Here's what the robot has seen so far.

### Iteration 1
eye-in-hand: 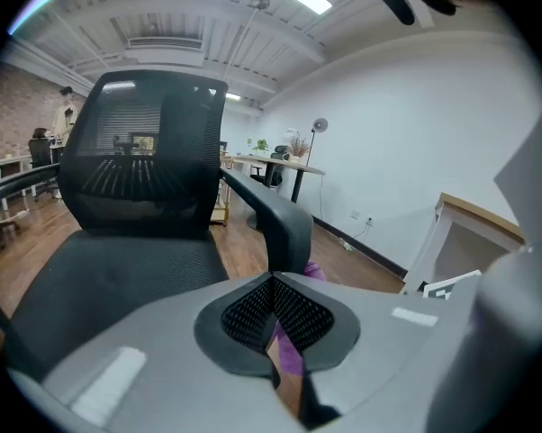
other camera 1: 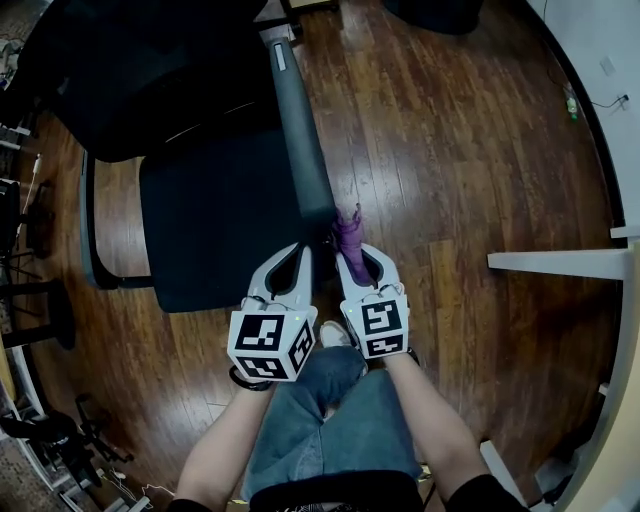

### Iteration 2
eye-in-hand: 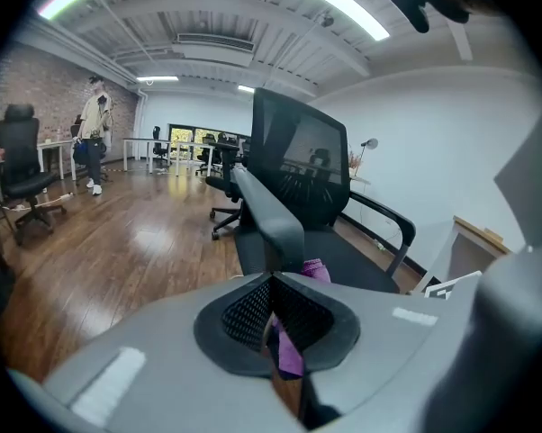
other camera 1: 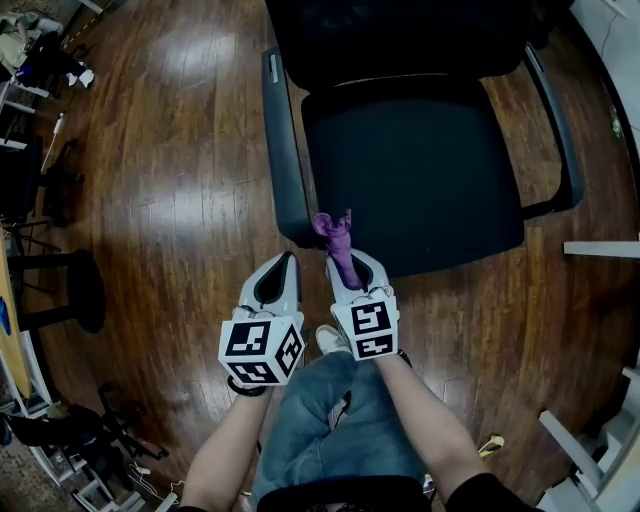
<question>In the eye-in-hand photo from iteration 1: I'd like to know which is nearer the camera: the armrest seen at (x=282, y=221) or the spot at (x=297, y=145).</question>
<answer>The armrest seen at (x=282, y=221), I think.</answer>
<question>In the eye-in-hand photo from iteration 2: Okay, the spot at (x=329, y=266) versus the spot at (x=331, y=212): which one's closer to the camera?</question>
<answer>Pretty sure it's the spot at (x=329, y=266).</answer>
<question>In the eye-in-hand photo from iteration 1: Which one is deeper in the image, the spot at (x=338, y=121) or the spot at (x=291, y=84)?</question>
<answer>The spot at (x=291, y=84) is more distant.</answer>
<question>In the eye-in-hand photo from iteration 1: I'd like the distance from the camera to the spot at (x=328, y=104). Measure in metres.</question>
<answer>Its depth is about 1.65 m.</answer>
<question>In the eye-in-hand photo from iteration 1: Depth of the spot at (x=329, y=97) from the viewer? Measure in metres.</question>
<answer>About 1.58 m from the camera.</answer>
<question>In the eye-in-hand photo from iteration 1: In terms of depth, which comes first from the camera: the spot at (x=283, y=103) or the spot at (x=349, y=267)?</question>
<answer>That would be the spot at (x=349, y=267).</answer>
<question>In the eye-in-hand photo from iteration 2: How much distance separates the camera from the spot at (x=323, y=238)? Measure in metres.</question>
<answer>It's about 0.54 m away.</answer>
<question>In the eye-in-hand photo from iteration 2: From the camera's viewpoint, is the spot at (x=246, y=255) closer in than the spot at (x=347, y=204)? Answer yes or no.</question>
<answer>yes</answer>
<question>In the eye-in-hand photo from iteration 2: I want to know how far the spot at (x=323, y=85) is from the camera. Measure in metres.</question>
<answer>Approximately 2.42 m.</answer>
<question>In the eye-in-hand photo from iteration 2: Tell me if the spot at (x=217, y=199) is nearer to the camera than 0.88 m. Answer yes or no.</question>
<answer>no</answer>
